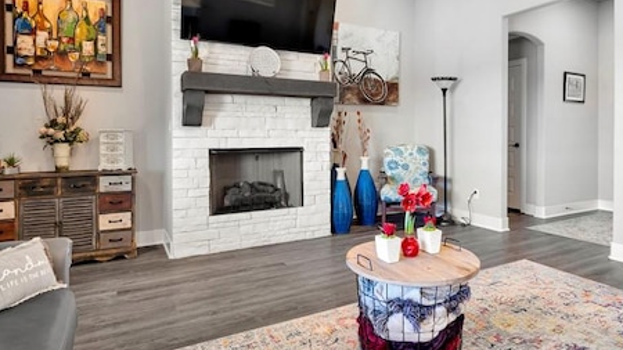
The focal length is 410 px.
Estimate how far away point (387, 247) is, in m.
1.94
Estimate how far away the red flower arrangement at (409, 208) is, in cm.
207.6
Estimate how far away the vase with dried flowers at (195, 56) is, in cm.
361.1
